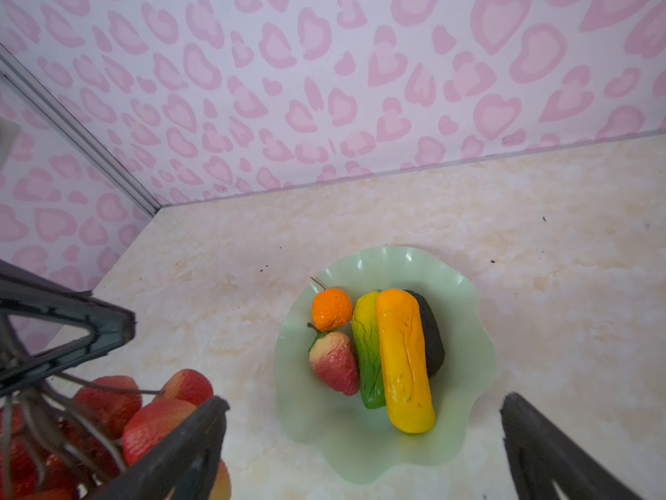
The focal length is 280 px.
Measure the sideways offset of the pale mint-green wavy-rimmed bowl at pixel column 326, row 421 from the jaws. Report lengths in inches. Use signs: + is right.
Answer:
-1.3
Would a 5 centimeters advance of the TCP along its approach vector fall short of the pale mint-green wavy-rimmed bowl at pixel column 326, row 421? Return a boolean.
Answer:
True
